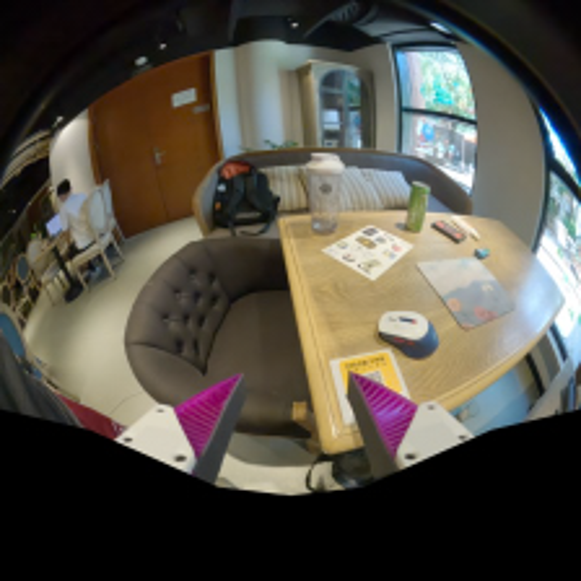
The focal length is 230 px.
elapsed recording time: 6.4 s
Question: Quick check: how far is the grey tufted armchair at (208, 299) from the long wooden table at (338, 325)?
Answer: 0.500m

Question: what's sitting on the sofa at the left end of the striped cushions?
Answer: a black backpack

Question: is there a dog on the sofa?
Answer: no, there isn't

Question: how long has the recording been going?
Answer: 6.4 s

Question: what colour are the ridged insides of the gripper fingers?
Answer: bright magenta

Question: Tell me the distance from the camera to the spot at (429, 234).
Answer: 0.594m

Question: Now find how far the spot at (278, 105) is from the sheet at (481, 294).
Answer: 2.954m

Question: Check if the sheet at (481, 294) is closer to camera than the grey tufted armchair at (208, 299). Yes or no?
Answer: Yes

